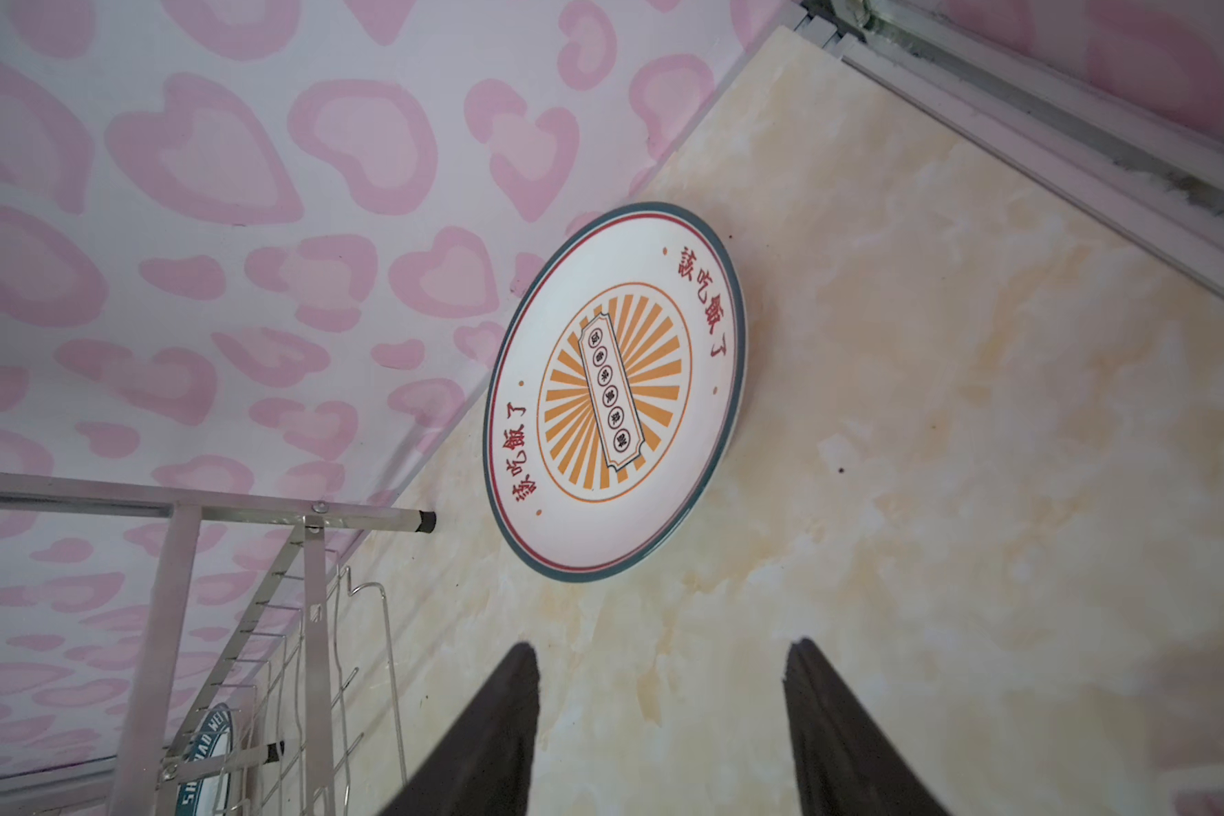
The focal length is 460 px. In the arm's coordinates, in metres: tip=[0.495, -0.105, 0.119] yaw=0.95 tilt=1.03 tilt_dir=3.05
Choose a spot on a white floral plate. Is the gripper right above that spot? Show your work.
White floral plate: at (616, 381)
Spot straight below the gripper: (836, 633)
Error right in the image ≈ -0.106 m
Error up in the image ≈ 0.123 m
Image right, in the arm's axes = (cos(yaw), sin(yaw)) = (cos(0.95), sin(0.95)) = (0.582, 0.813)
Image up, in the arm's axes = (-sin(yaw), cos(yaw)) = (-0.813, 0.582)
Move = error right * image right + error up * image up = -0.106 * (0.582, 0.813) + 0.123 * (-0.813, 0.582) = (-0.162, -0.015) m
Target = tip + move = (0.495, -0.105) + (-0.162, -0.015) = (0.333, -0.120) m
Length of the move = sqrt((-0.162)^2 + (-0.015)^2) = 0.163 m
Lined up (within 0.02 m)? 0.163 >= 0.02, so no
